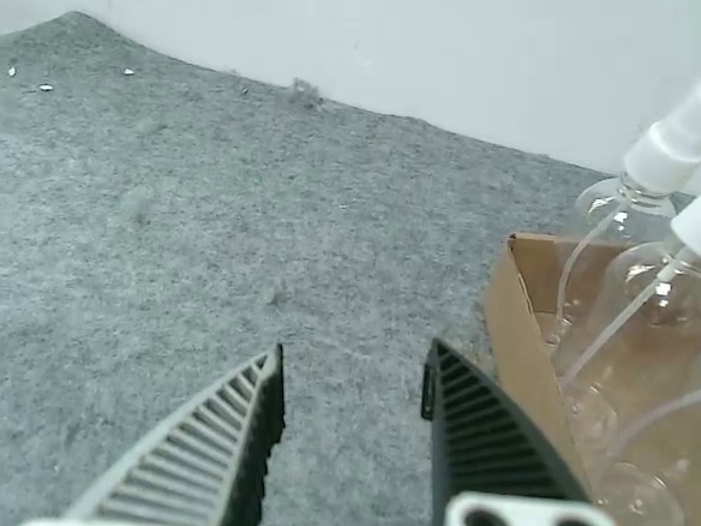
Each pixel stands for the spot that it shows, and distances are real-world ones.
point-to-point distance point (411, 154)–point (474, 228) = 9.5 centimetres
spatial distance point (54, 279) to point (225, 24) = 29.5 centimetres
distance camera to point (54, 279) = 28.7 centimetres
Euclidean point (30, 406)–point (418, 207) = 25.6 centimetres
greater camera distance (point (30, 406), point (225, 24)) = Point (225, 24)
camera depth of point (474, 228) = 36.6 centimetres
point (411, 154) distance to camera = 42.8 centimetres
point (147, 79) distance from lens = 47.0 centimetres
